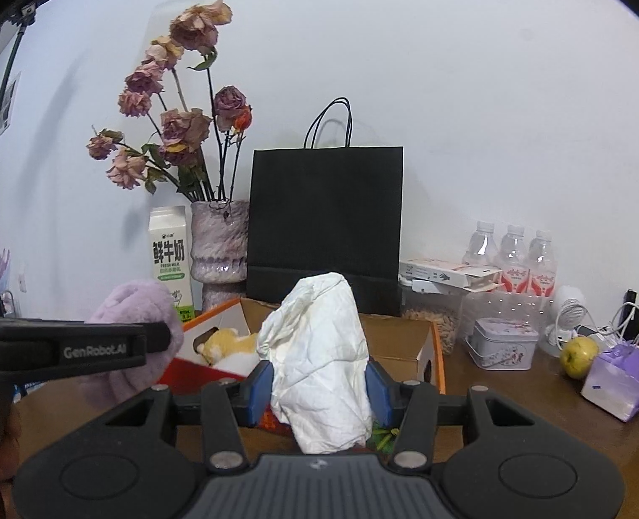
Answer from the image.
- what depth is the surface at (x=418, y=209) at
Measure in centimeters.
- 55 centimeters.
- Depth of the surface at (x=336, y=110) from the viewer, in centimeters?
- 56 centimeters.
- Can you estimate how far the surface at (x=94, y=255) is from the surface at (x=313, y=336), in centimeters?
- 95 centimeters.
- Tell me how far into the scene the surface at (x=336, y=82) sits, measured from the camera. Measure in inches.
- 22 inches.
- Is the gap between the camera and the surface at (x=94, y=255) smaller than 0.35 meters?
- Nope.
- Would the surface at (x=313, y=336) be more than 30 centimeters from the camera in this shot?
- Nope.
